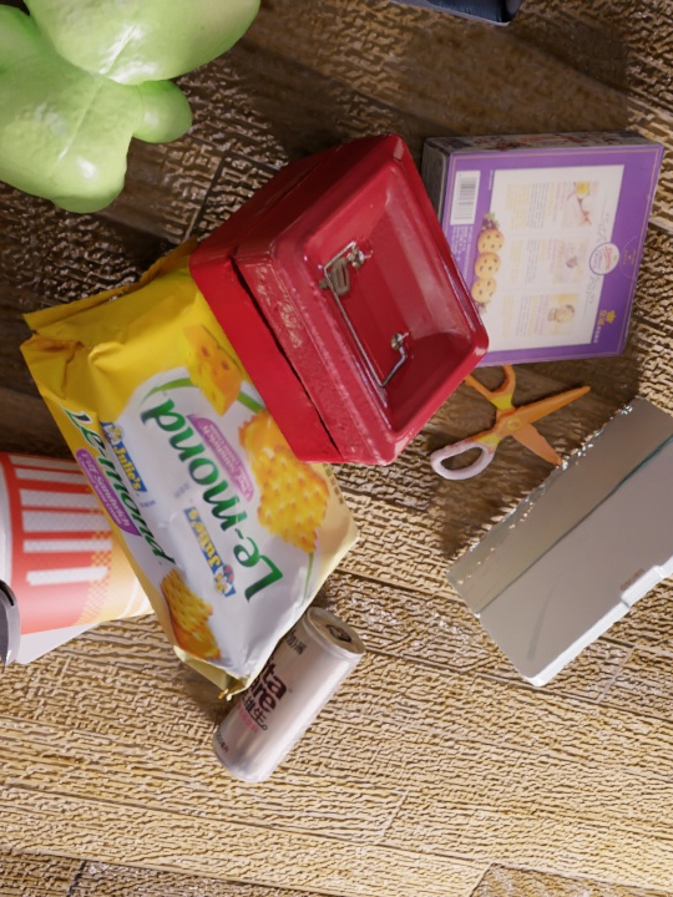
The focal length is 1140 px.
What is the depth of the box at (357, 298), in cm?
66.7
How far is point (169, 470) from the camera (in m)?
0.644
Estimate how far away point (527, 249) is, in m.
0.719
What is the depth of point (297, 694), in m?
0.834
